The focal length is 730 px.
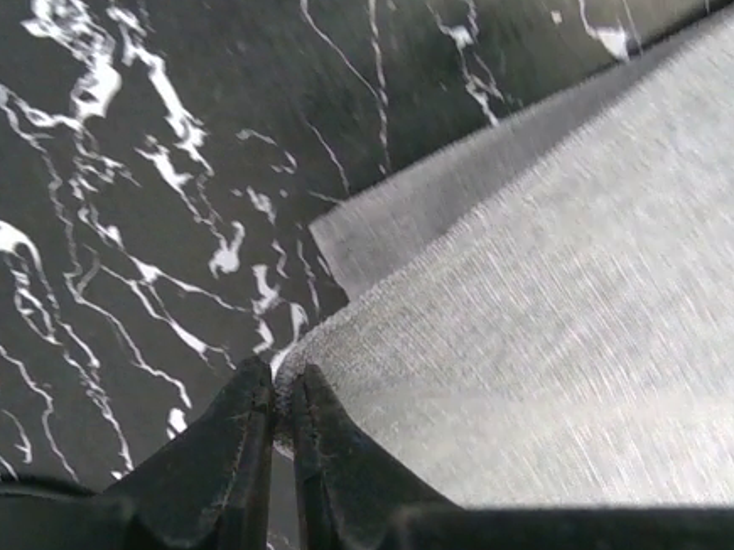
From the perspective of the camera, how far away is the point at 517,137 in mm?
239

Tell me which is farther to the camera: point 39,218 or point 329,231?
point 39,218

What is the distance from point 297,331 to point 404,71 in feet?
0.335

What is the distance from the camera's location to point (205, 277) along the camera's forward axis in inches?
10.87

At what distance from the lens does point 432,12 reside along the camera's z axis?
232mm

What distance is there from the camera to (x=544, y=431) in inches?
8.24

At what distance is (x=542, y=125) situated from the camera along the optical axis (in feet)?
0.777

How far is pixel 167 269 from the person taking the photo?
0.278 meters

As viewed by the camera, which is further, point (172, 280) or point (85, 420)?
point (85, 420)

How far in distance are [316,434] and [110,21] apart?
20.7 cm

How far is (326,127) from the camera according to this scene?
0.250 m

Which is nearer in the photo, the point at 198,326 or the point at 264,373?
the point at 264,373

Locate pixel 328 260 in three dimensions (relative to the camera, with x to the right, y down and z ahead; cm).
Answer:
(-1.5, -0.5, 26.2)

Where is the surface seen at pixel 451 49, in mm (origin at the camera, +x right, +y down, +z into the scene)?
(26, -71, 235)

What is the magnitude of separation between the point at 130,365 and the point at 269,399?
192mm

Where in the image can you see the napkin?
(670, 245)

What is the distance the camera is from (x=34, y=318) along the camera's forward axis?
29.7 centimetres

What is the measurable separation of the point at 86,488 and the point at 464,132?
0.754ft
